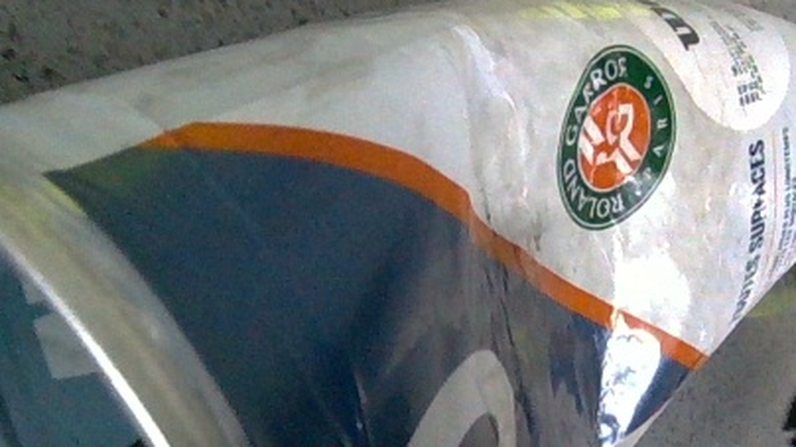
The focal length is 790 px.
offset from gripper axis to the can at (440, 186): 0.9 centimeters left / 2.8 centimeters up
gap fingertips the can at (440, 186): 3.0 centimeters
